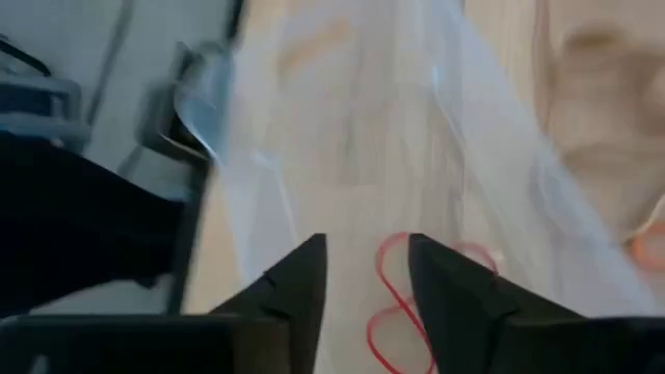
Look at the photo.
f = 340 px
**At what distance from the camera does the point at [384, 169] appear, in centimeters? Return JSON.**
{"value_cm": 21.0}

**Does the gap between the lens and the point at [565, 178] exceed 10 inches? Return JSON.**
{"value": false}

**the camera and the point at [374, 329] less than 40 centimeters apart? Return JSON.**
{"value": true}

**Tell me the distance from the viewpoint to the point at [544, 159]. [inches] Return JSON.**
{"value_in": 7.0}

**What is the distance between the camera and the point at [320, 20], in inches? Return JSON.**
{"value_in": 10.4}

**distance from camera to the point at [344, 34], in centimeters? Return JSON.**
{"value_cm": 25.1}

